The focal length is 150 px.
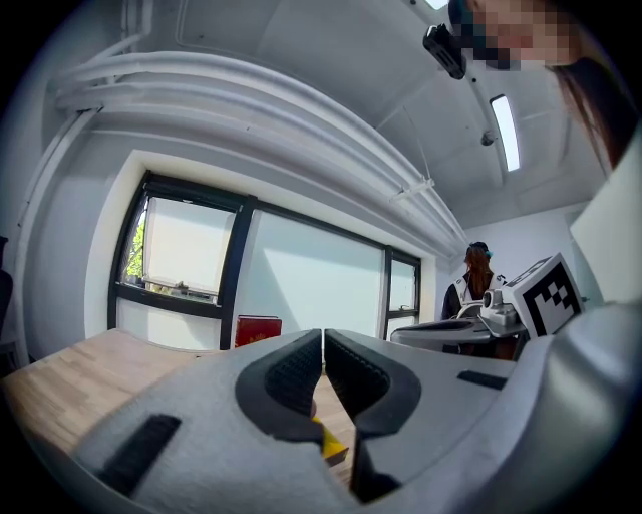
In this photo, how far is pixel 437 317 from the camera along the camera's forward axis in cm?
188.0

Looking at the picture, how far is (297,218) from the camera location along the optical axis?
130.9cm

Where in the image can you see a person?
(475, 283)

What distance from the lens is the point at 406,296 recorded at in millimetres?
2016

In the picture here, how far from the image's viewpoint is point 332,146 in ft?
2.667

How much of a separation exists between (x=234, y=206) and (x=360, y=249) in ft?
4.327

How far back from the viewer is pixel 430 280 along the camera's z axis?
199.2 centimetres

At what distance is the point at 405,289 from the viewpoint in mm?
2024

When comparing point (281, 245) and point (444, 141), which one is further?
point (444, 141)

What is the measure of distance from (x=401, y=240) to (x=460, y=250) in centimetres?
174.8

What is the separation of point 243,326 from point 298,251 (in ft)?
2.922

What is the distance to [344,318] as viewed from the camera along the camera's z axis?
146.6 centimetres

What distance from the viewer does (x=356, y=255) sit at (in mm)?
1638

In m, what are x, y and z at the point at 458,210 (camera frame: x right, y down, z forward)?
(3.070, -1.005, 2.611)

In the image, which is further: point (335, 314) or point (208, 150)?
point (335, 314)

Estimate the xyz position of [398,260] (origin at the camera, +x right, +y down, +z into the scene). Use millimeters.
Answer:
(1062, 71, 1938)

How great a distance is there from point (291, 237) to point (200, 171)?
0.866 meters

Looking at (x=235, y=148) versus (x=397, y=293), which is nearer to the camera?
(x=235, y=148)
